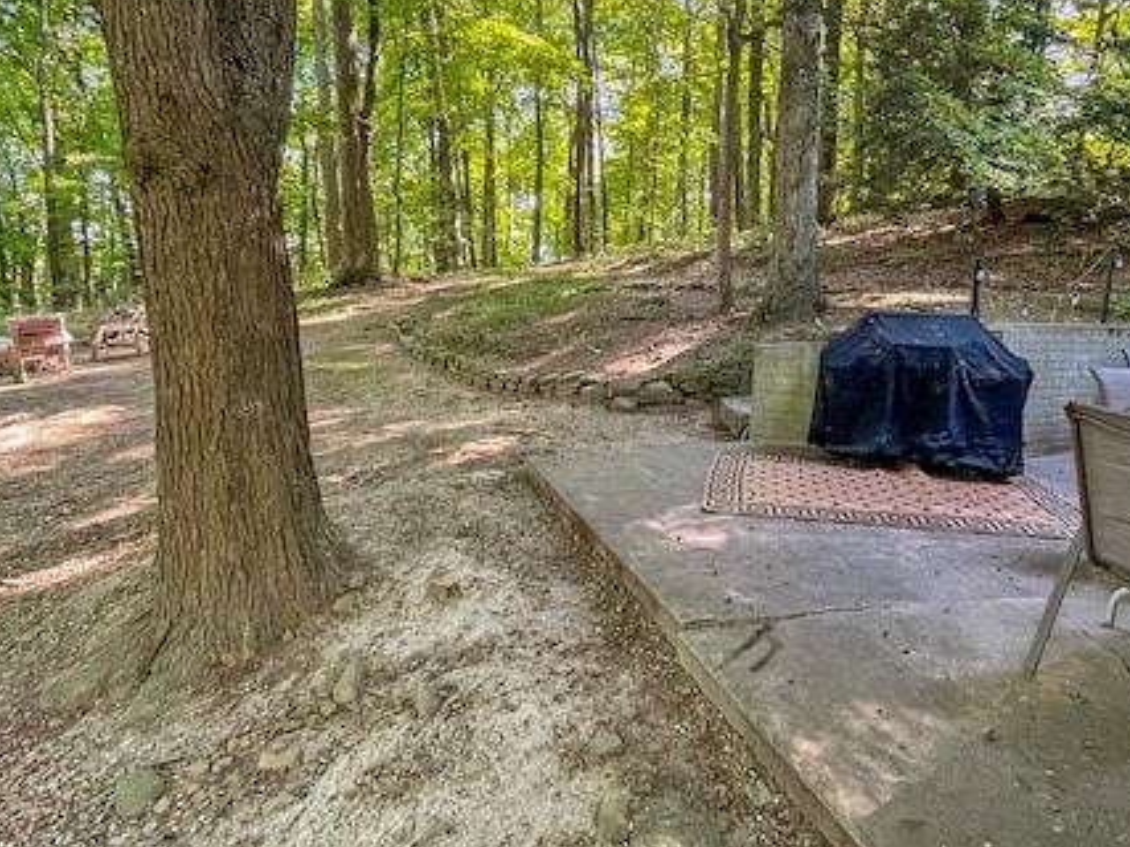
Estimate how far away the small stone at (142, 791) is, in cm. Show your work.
Opposite edges: (112, 791), (165, 791)
True size ≈ 15.6 cm
Size in pixels = 165 - 112 = 53 px
Focal length ≈ 730 px
Distance from the camera = focal length * true size / size in pixels = 730 * 15.6 / 53 = 214.9 cm
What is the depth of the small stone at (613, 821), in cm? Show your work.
Opposite edges: (613, 791), (613, 844)
True size ≈ 13.4 cm
Size in pixels = 844 - 791 = 53 px
Distance from the camera = focal length * true size / size in pixels = 730 * 13.4 / 53 = 184.6 cm
